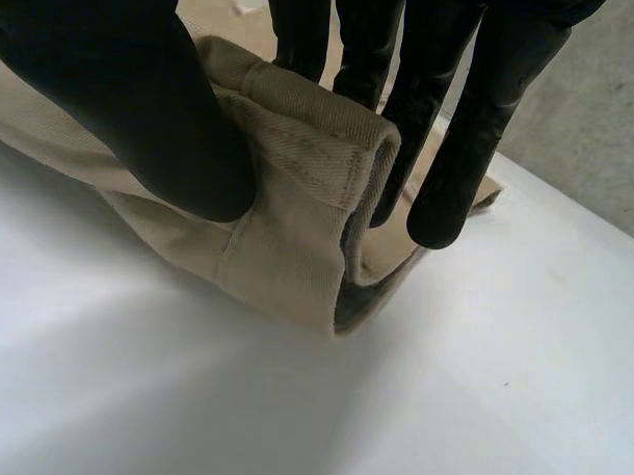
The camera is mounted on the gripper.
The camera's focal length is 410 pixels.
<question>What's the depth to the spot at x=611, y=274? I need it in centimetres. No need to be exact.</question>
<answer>The spot at x=611, y=274 sits about 49 centimetres away.</answer>
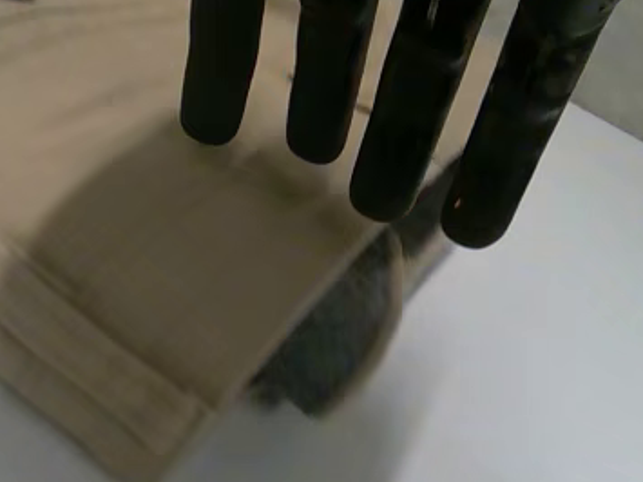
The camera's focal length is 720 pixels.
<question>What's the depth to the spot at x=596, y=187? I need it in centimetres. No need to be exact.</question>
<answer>The spot at x=596, y=187 sits about 59 centimetres away.</answer>
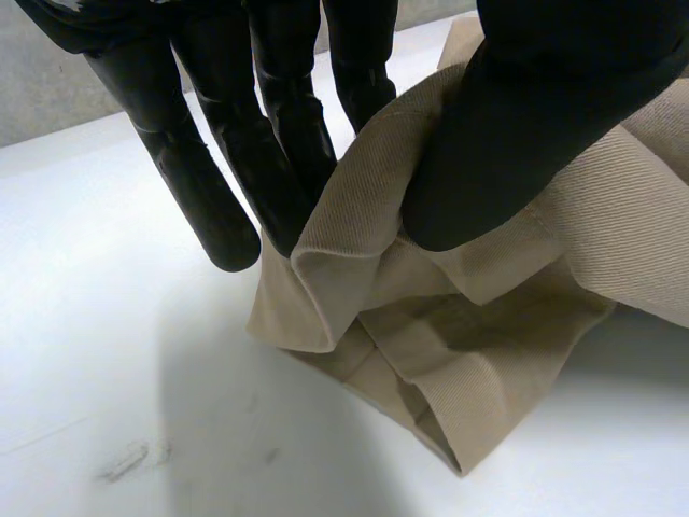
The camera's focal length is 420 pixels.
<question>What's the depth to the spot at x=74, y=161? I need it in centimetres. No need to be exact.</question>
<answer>The spot at x=74, y=161 sits about 46 centimetres away.</answer>
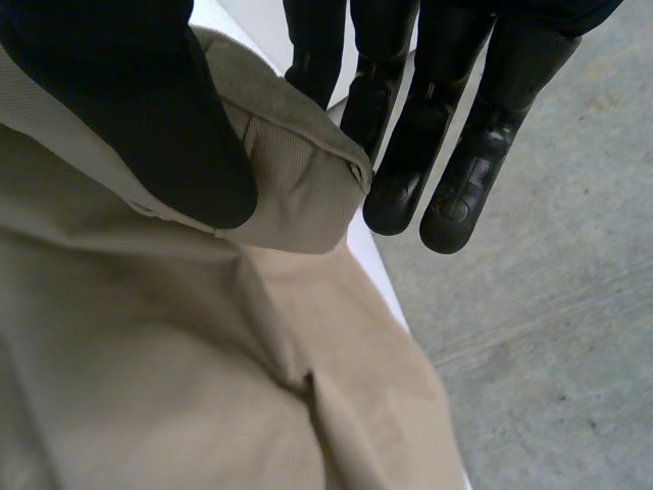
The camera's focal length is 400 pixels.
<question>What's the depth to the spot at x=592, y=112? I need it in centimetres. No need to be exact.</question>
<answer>The spot at x=592, y=112 sits about 60 centimetres away.</answer>
